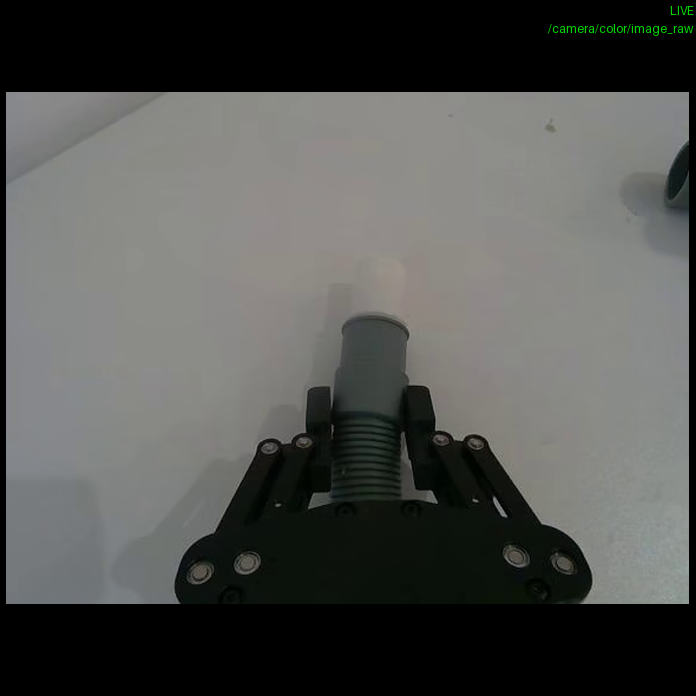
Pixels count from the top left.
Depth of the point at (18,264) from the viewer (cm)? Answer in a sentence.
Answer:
In camera coordinates, the point at (18,264) has a depth of 21.1cm.
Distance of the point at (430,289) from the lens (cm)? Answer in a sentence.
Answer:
The z-distance from the camera to the point at (430,289) is 19.2cm.
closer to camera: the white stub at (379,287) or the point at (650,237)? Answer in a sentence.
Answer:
The white stub at (379,287) and the point at (650,237) differ in depth, and the closer of them is the white stub at (379,287).
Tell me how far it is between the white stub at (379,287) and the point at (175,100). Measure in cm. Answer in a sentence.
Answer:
Measured in 3D, the distance from the white stub at (379,287) to the point at (175,100) is 18.3cm.
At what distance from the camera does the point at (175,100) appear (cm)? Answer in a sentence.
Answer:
Looking through the camera, the point at (175,100) is about 26.5cm away.
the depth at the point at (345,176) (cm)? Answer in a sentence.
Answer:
Along the camera's viewing axis, the point at (345,176) is 23.4cm out.
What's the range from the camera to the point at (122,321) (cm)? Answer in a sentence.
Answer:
From the viewpoint of this photo, the point at (122,321) is 19.8cm away.
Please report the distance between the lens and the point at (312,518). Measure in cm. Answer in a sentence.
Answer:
The camera sees the point at (312,518) at a depth of 10.7cm.
